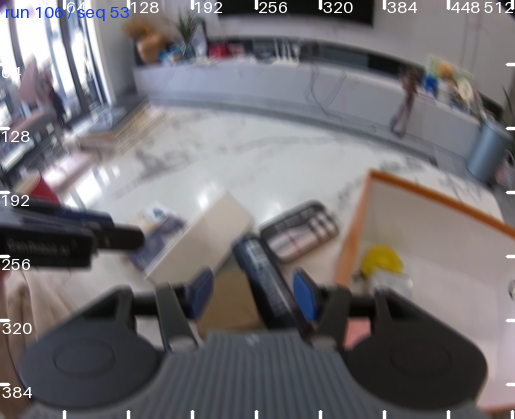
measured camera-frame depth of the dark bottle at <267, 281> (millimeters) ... 248
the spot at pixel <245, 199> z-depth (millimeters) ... 379
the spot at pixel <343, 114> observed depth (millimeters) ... 1507
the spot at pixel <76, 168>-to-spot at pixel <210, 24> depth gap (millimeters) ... 1141
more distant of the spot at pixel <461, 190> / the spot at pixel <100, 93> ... spot at pixel <100, 93>
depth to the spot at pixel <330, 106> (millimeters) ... 1504
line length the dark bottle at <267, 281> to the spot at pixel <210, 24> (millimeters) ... 2255
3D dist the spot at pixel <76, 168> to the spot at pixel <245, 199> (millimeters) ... 432
